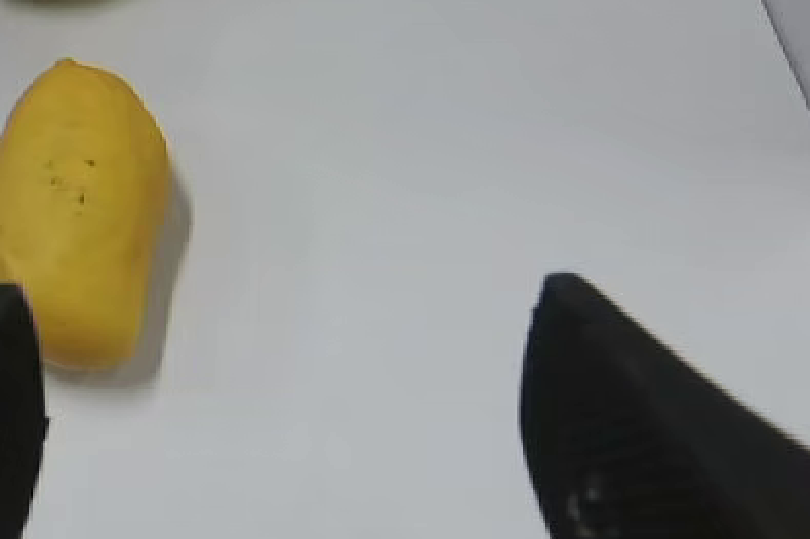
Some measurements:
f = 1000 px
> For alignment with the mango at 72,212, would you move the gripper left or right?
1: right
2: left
2
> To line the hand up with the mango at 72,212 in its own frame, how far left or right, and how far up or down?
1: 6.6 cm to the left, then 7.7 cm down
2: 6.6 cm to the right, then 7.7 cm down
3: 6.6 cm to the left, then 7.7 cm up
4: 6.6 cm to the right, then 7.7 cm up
1
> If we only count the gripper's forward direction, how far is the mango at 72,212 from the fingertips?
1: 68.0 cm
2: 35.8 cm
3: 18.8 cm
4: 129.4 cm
3
